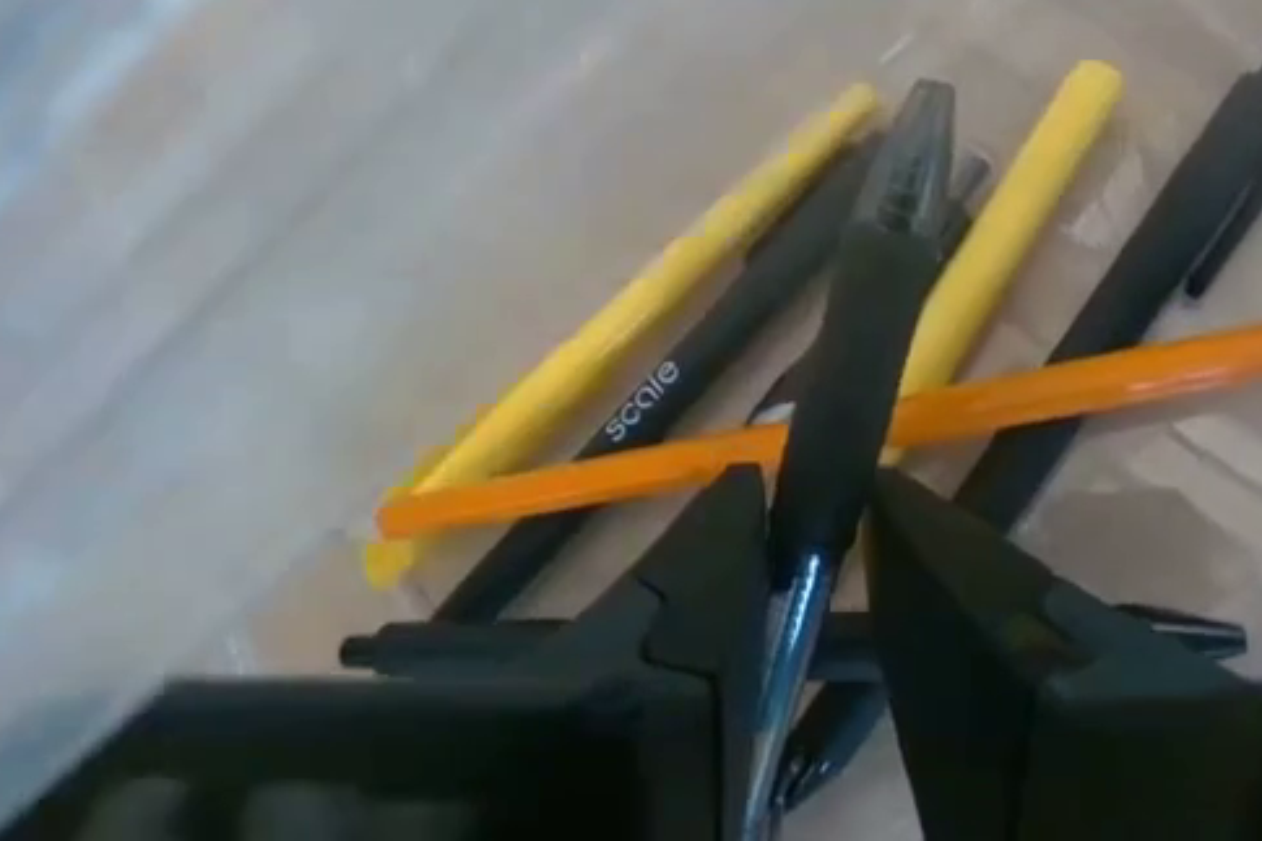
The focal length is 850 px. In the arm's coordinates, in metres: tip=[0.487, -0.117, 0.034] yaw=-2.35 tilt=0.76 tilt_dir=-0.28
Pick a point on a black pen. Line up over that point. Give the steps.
Black pen: pixel (831, 399)
Going straight down, the gripper lands at: (829, 518)
Gap right in the image ≈ 0.006 m
Gap up in the image ≈ 0.013 m
Image right, in the arm's axes = (cos(yaw), sin(yaw)) = (cos(-2.35), sin(-2.35)) = (-0.703, -0.711)
Image up, in the arm's axes = (-sin(yaw), cos(yaw)) = (0.711, -0.703)
Move = gap right × image right + gap up × image up = 0.006 × (-0.703, -0.711) + 0.013 × (0.711, -0.703) = (0.005, -0.013) m
Goal = tip + move = (0.487, -0.117) + (0.005, -0.013) = (0.492, -0.130) m
Distance to move = √(0.005² + (-0.013)²) = 0.014 m
Lined up already (within 0.02 m)? 0.014 < 0.02, so yes
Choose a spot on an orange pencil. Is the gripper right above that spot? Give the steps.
Orange pencil: pixel (1138, 368)
Going straight down, the gripper lands at: (829, 518)
Gap right in the image ≈ 0.040 m
Gap up in the image ≈ 0.022 m
Image right, in the arm's axes = (cos(yaw), sin(yaw)) = (cos(-2.35), sin(-2.35)) = (-0.703, -0.711)
Image up, in the arm's axes = (-sin(yaw), cos(yaw)) = (0.711, -0.703)
Move = gap right × image right + gap up × image up = 0.040 × (-0.703, -0.711) + 0.022 × (0.711, -0.703) = (-0.012, -0.044) m
Goal = tip + move = (0.487, -0.117) + (-0.012, -0.044) = (0.475, -0.161) m
Distance to move = √((-0.012)² + (-0.044)²) = 0.046 m
Lined up (within 0.02 m)? 0.046 ≥ 0.02, so no
